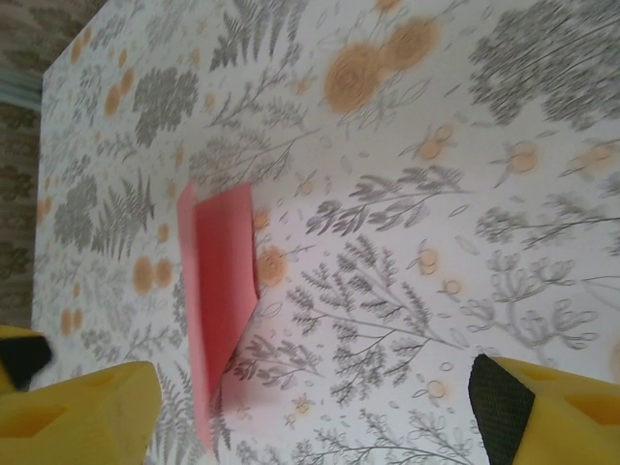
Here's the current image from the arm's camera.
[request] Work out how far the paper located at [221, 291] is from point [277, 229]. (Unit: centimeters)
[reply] 7.8
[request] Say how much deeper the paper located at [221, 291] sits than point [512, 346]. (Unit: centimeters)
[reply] 13.5
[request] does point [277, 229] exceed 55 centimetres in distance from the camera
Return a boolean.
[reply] false
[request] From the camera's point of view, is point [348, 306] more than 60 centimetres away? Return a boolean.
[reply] false
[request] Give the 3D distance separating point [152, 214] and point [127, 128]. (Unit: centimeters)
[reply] 12.8
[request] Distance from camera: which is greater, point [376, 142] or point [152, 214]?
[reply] point [152, 214]
